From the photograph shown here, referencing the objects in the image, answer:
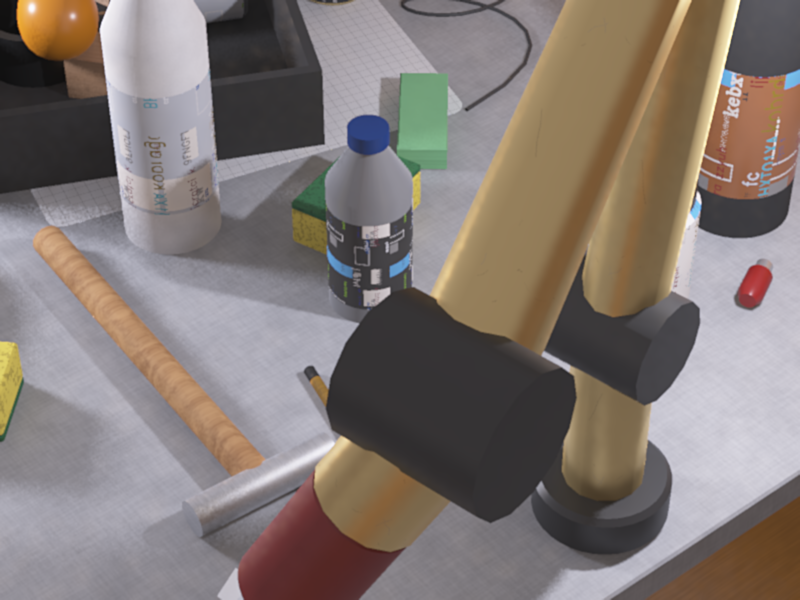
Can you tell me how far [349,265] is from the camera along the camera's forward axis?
145.8 cm

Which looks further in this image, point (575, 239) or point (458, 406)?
point (575, 239)

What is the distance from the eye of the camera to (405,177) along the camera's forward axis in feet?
4.70

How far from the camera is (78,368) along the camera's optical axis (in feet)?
4.79

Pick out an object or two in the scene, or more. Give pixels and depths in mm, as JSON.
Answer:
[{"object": "plug", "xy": [755, 283], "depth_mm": 1496}, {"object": "bottle", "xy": [368, 220], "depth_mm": 1425}]

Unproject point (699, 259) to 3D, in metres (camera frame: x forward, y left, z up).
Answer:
(1.547, -0.231, 0.031)

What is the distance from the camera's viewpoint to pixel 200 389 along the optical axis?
4.628 ft

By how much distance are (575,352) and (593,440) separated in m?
0.08

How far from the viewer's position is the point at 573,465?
131.1 centimetres

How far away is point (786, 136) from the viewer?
1507mm

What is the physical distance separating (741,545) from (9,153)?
0.95 meters

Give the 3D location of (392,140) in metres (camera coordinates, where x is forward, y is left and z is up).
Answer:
(1.657, 0.006, 0.132)

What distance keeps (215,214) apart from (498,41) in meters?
0.35

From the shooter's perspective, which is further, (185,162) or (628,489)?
(185,162)

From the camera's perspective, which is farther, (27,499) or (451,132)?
(451,132)

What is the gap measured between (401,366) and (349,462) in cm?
5.9

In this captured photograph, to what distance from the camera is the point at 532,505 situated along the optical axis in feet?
4.43

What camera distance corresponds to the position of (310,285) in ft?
5.00
